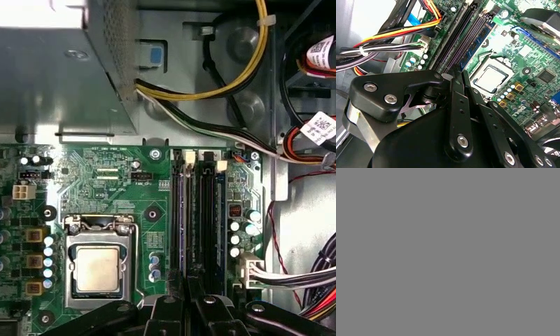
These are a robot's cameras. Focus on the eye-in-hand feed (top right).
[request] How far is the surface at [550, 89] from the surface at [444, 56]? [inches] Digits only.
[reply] 6.7
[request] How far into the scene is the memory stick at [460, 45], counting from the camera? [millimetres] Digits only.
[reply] 176
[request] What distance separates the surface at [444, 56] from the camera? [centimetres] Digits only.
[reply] 18.2
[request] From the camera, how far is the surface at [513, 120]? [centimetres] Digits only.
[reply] 11.3
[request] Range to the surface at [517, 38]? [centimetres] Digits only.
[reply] 16.1
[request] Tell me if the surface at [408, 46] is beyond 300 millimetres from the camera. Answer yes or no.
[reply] no
